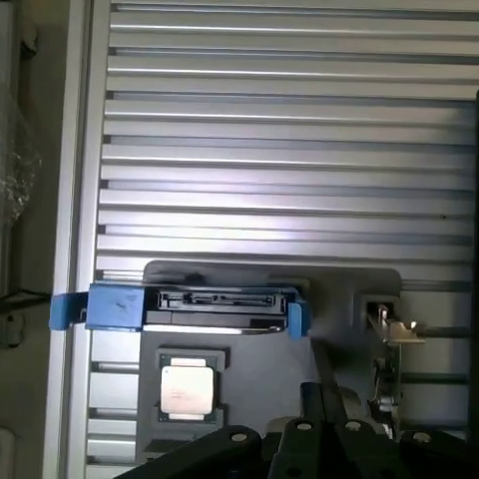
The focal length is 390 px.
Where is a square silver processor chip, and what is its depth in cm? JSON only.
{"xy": [186, 384], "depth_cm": 31.3}
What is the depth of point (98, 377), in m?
0.337
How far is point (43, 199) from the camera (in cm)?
121.2
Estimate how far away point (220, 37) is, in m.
0.349
